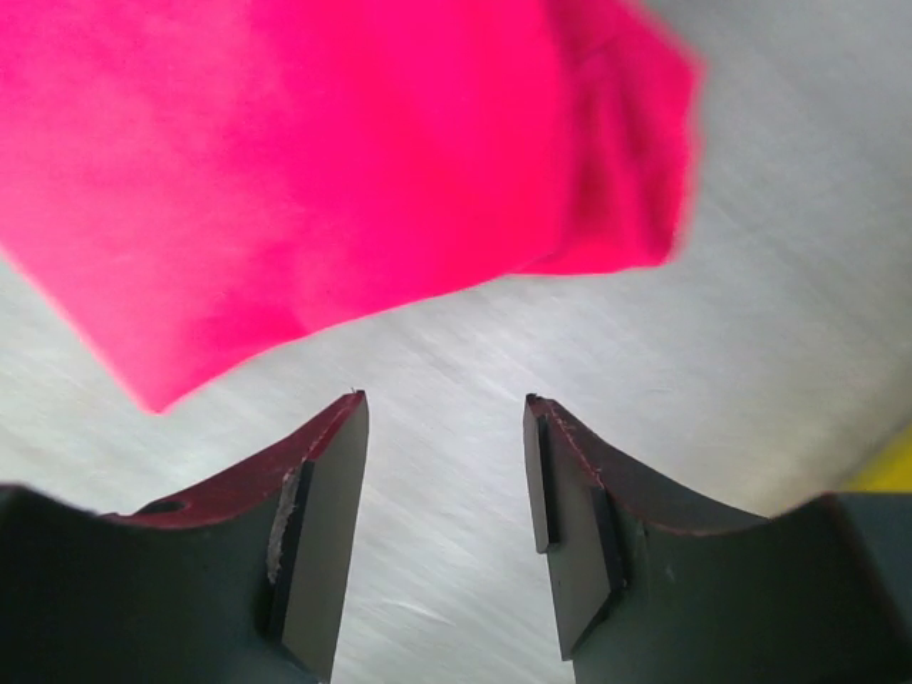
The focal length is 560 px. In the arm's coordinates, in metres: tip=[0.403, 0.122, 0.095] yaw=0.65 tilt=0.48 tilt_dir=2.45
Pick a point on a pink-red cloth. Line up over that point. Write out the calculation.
Pink-red cloth: pixel (238, 177)
Going straight down, the gripper lands at: (475, 307)
Error right in the picture ≈ -0.066 m
Error up in the picture ≈ 0.055 m
Picture right, in the arm's axes = (cos(yaw), sin(yaw)) = (cos(0.65), sin(0.65)) = (0.796, 0.605)
Picture up, in the arm's axes = (-sin(yaw), cos(yaw)) = (-0.605, 0.796)
Move = error right × picture right + error up × picture up = -0.066 × (0.796, 0.605) + 0.055 × (-0.605, 0.796) = (-0.086, 0.004) m
Target = tip + move = (0.403, 0.122) + (-0.086, 0.004) = (0.317, 0.126) m
Length of the move = √((-0.086)² + 0.004²) = 0.086 m
Lined up before moving (within 0.02 m)? 0.086 ≥ 0.02, so no
